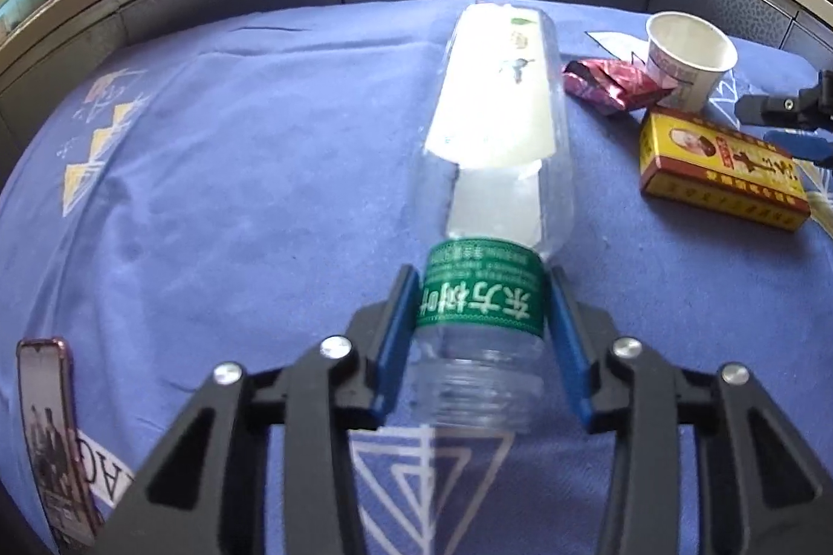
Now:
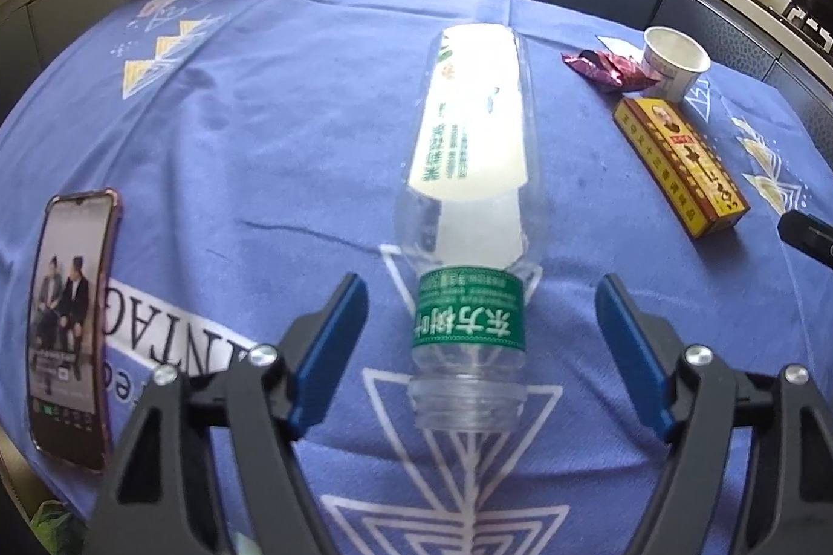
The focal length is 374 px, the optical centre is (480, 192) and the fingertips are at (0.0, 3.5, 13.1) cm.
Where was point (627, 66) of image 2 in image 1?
[630, 76]
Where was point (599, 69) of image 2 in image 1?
[593, 88]
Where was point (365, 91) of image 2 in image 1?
[281, 183]
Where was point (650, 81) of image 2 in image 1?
[663, 92]
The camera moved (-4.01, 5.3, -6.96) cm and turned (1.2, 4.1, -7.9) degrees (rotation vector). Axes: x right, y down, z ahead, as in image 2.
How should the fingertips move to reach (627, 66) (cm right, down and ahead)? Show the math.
Match in image 1: (630, 76)
Lens distortion: too large to triangulate
Depth ≈ 30.1 cm
Right of the camera ≈ 13.1 cm
Down from the camera ≈ -11.2 cm
From the fingertips = (right, down, depth) − fingertips = (13.1, -11.2, 30.1) − (0.0, 3.5, 13.1) = (13.1, -14.7, 17.0) cm
Would closing now pinch that exact spot? no
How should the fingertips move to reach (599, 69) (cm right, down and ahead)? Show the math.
Match in image 1: (593, 88)
Lens distortion: too large to triangulate
Depth ≈ 30.1 cm
Right of the camera ≈ 10.3 cm
Down from the camera ≈ -10.7 cm
From the fingertips = (right, down, depth) − fingertips = (10.3, -10.7, 30.1) − (0.0, 3.5, 13.1) = (10.3, -14.2, 17.0) cm
Would closing now pinch that exact spot? no
